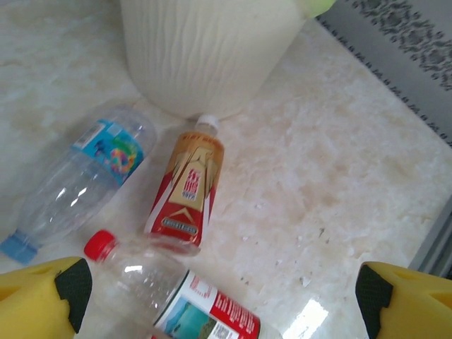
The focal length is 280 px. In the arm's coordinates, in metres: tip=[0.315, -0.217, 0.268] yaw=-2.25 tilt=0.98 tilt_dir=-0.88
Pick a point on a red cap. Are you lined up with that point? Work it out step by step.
Red cap: at (101, 244)
Spot straight below the gripper: (164, 304)
Offset right in the image ≈ -0.067 m
Offset up in the image ≈ 0.054 m
Image right, in the arm's axes = (cos(yaw), sin(yaw)) = (cos(-2.25), sin(-2.25)) = (-0.628, -0.778)
Image up, in the arm's axes = (-sin(yaw), cos(yaw)) = (0.778, -0.628)
Move = offset right × image right + offset up × image up = -0.067 × (-0.628, -0.778) + 0.054 × (0.778, -0.628) = (0.084, 0.018) m
Goal = tip + move = (0.315, -0.217) + (0.084, 0.018) = (0.399, -0.199) m
Length of the move = √(0.084² + 0.018²) = 0.086 m
Lined up (within 0.02 m)? 0.086 ≥ 0.02, so no
